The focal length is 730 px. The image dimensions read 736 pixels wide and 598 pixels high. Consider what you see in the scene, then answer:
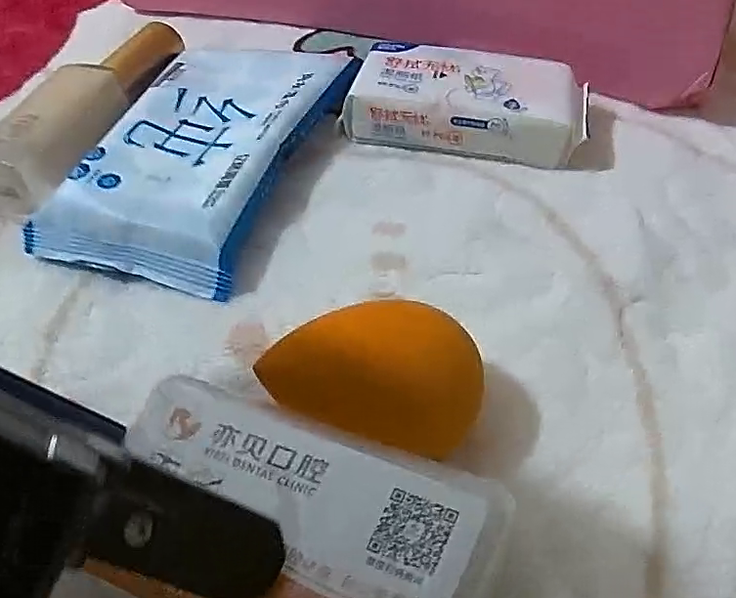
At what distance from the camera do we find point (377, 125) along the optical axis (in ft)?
0.836

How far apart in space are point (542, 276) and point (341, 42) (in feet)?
0.504

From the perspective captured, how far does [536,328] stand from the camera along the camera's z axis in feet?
0.663

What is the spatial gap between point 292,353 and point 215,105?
131 mm

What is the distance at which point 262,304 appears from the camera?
212mm

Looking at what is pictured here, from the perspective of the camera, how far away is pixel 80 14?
35.5 cm

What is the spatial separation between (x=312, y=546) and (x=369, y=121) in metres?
0.168

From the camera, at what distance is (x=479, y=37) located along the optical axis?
0.924 ft

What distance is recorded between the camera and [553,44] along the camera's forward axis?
268mm

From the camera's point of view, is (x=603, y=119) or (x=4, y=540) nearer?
(x=4, y=540)

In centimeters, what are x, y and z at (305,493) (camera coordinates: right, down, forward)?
(-1.2, 3.7, 13.6)

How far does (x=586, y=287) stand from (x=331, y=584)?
12.8cm

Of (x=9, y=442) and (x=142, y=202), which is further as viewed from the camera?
(x=142, y=202)

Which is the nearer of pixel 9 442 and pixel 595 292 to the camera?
pixel 9 442

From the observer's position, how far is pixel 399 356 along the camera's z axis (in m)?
0.165

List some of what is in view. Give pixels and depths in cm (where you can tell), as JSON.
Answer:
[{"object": "beige bottle", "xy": [69, 122], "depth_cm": 25.3}, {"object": "orange sponge", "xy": [371, 368], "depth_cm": 16.5}, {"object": "small white tissue pack", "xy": [458, 99], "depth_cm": 24.7}, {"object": "blue wipes pack", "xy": [186, 173], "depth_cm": 23.3}, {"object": "clear plastic case", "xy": [353, 543]}]

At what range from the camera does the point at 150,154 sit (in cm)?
24.0

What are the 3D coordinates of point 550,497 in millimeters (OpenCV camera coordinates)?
(45, 47, 169)
